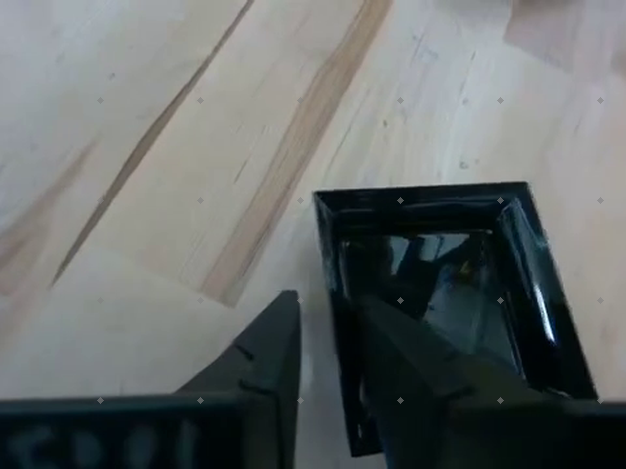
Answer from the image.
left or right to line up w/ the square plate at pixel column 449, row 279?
right
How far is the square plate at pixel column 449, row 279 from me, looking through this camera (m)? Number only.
0.110
